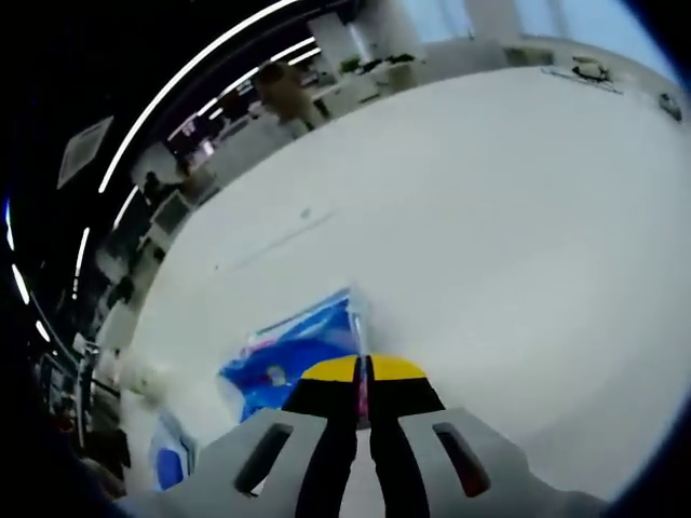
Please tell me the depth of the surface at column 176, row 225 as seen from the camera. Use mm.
1767 millimetres
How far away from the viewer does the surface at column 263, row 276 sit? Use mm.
280 millimetres
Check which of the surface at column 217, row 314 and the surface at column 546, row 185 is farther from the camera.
the surface at column 217, row 314
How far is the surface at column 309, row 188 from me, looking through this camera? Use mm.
396 millimetres
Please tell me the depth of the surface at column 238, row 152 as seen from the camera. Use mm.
1067 millimetres
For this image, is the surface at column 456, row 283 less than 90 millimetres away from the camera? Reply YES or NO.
NO
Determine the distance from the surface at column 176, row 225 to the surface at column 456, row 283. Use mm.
2493 millimetres
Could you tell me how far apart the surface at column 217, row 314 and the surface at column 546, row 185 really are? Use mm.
447 millimetres
